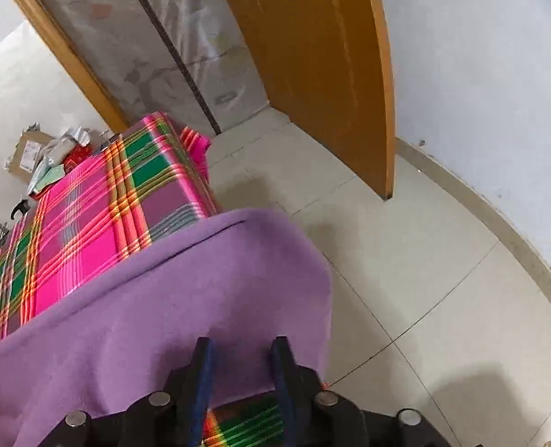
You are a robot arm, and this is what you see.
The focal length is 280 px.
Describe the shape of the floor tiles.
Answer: Square or rectangular
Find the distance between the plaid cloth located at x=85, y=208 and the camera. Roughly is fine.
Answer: 24cm
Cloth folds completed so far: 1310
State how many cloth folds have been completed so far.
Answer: 1310 cloth folds have been completed so far.
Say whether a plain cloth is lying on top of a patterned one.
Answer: Yes, a plain cloth is lying on top of a patterned one.
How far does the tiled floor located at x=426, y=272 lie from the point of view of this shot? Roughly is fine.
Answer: 81cm
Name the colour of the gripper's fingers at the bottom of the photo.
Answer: Black
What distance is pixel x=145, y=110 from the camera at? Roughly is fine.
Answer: 130cm
